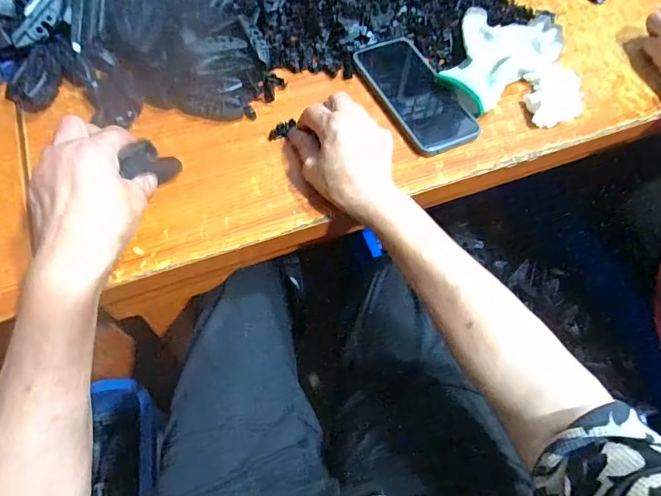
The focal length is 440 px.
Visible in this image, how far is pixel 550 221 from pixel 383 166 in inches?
20.02

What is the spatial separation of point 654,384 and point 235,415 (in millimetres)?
689

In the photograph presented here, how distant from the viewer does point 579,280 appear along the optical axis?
0.778m

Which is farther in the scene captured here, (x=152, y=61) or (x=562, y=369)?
(x=152, y=61)

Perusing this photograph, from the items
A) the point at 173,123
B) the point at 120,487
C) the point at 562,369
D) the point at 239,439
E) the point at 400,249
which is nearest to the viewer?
the point at 562,369

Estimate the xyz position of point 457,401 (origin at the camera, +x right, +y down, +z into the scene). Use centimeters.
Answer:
(13.2, 15.9, 45.8)

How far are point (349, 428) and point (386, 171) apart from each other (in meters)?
0.288

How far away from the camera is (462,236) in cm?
94.5

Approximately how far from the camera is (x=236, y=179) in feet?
1.443

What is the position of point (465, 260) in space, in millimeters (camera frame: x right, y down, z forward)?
(113, 11, 370)

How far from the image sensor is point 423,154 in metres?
0.464

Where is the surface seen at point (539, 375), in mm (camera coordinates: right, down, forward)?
(154, 94, 324)

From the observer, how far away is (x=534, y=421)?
1.034 feet

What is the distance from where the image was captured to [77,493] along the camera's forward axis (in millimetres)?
278

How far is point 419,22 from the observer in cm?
55.4

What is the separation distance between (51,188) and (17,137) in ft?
0.610

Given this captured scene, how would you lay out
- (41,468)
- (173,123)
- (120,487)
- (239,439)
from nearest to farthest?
(41,468) < (239,439) < (173,123) < (120,487)

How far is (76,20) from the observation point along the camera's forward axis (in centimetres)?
48.4

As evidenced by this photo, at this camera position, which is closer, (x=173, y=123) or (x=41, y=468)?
(x=41, y=468)

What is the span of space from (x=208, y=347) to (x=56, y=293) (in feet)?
0.623

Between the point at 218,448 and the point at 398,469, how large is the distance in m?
0.186

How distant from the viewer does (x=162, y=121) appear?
1.537 feet

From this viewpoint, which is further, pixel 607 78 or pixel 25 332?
pixel 607 78
